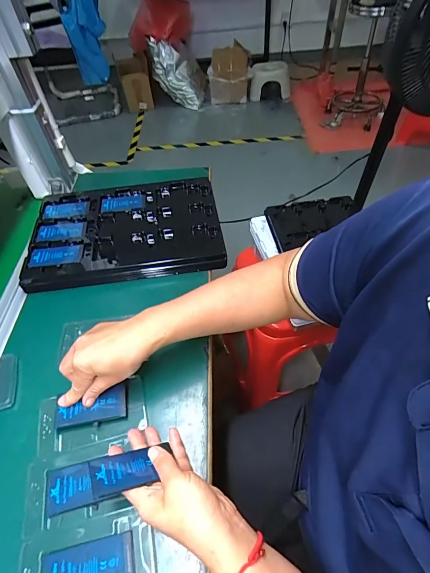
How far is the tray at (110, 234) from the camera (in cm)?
61.7
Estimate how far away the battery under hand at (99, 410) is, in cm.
41.8
